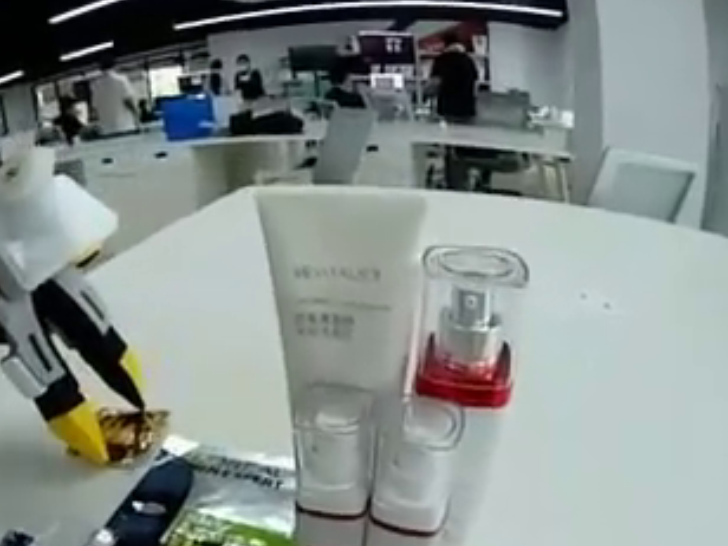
Q: For this image, determine the depth of the surface at [308, 22].
A. 138 cm
B. 72 cm
C. 265 cm
D. 509 cm
A: D.
Q: which is nearer, the surface at [147, 216] or the surface at [79, 48]
A. the surface at [79, 48]
B. the surface at [147, 216]
A: B.
Q: Is the surface at [485, 100] nearer to the camera than the surface at [528, 339], or the other way round?
A. the surface at [485, 100]
B. the surface at [528, 339]
A: B.
Q: Checking: how far is the surface at [41, 74] from my camera right now?
A. 640 cm
B. 452 cm
A: B.
Q: Would you say the surface at [438, 20] sits under 700 cm away from the camera?
A. Yes
B. No
A: A.
Q: Give an estimate of the distance between the surface at [485, 100] and the surface at [147, 216].
A. 258 cm
B. 122 cm
C. 545 cm
D. 58 cm
A: A.
